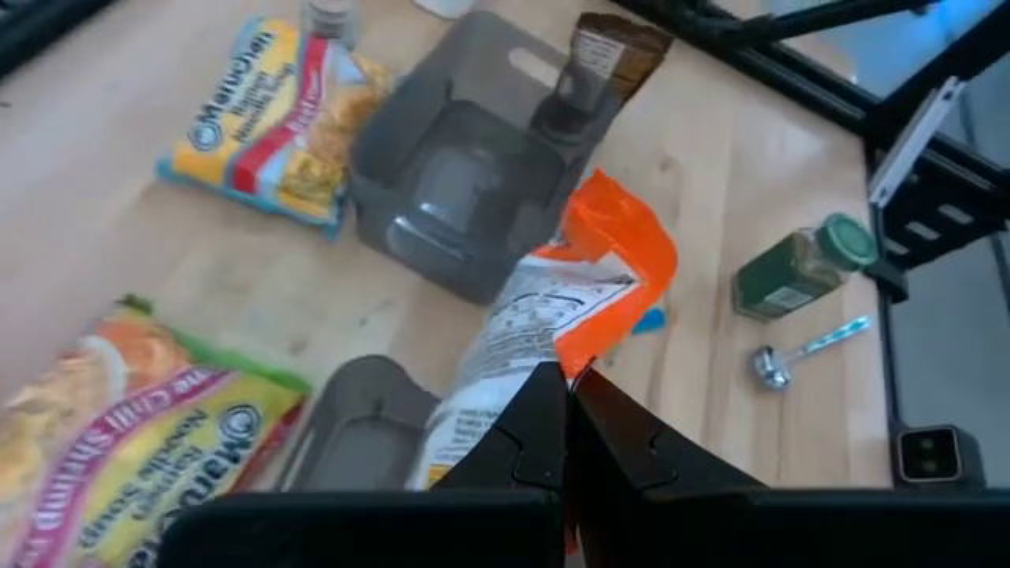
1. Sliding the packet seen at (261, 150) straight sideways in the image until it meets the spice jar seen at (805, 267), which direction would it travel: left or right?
right
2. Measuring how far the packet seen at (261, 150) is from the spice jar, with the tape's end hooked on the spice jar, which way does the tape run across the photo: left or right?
left
